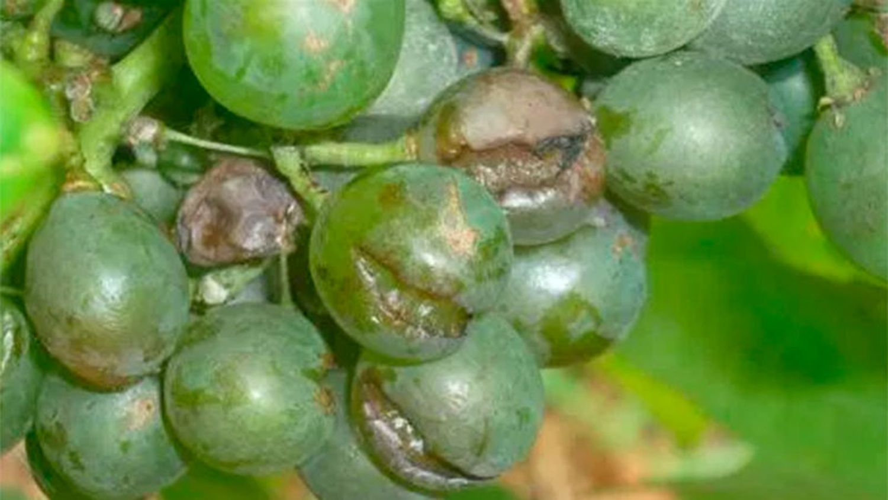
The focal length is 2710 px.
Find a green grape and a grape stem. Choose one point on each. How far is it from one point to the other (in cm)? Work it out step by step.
Green grape: pixel (409, 257), depth ≈ 18.7 cm
Grape stem: pixel (296, 156), depth ≈ 19.4 cm
Offset in the image plane ≈ 1.1 cm
Depth offset = 19.4 − 18.7 = 0.7 cm
Straight-line distance = √(offset in the image plane² + depth offset²) = √(1.1² + 0.7²) = 1.3 cm
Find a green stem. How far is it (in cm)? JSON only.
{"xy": [129, 99], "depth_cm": 19.5}
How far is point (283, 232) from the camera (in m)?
0.20
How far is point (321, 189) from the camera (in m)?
0.20
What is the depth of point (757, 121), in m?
0.20
